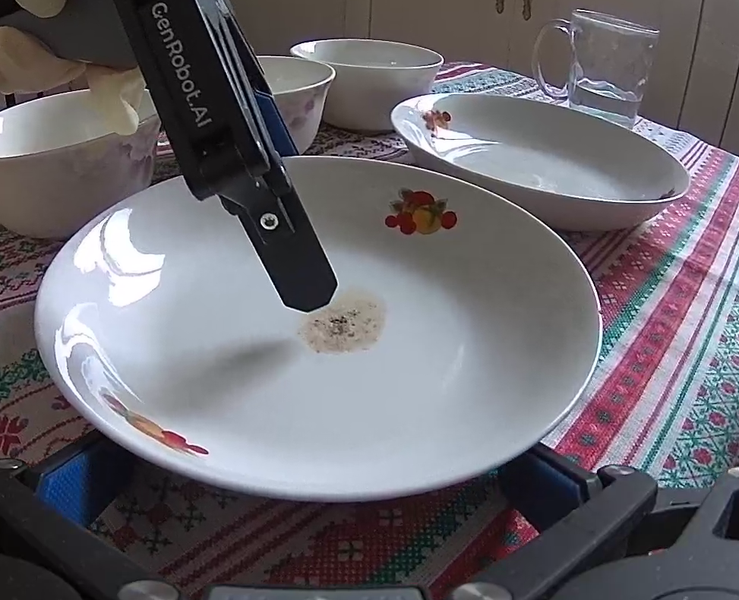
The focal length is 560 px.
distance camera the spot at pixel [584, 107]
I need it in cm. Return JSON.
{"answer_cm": 43.8}
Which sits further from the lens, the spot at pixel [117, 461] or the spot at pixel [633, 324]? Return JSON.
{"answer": "spot at pixel [633, 324]"}
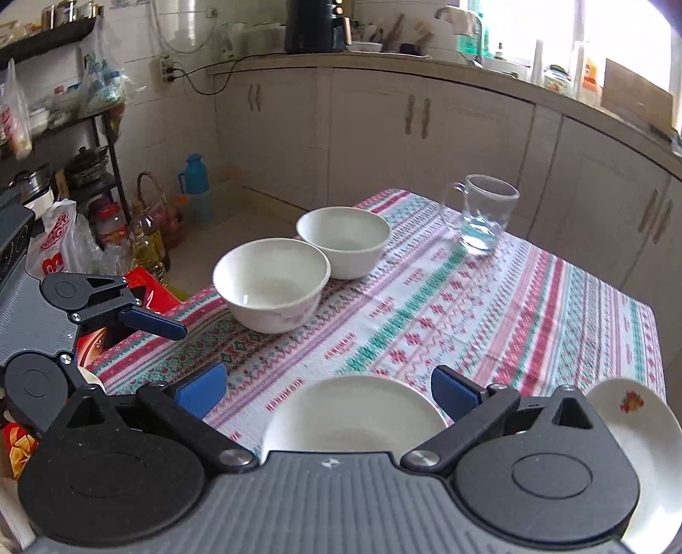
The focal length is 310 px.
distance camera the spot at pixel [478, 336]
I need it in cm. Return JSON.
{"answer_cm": 30.3}
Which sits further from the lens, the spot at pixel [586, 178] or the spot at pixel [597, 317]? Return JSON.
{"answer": "spot at pixel [586, 178]"}
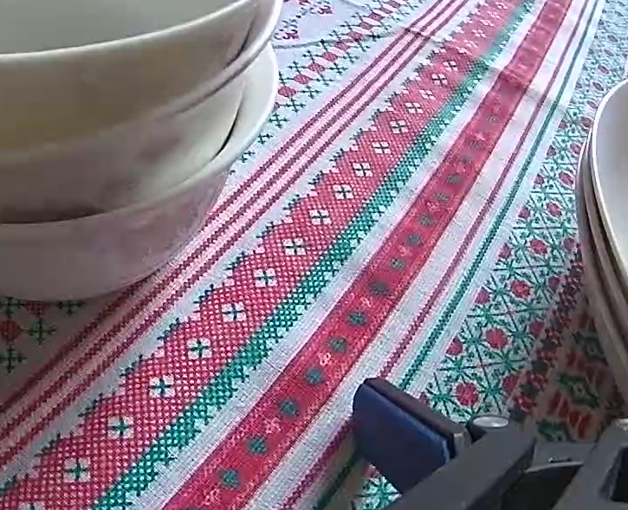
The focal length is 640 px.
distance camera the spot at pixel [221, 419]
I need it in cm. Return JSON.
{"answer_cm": 15.4}
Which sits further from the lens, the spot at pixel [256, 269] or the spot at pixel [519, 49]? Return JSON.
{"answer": "spot at pixel [519, 49]"}
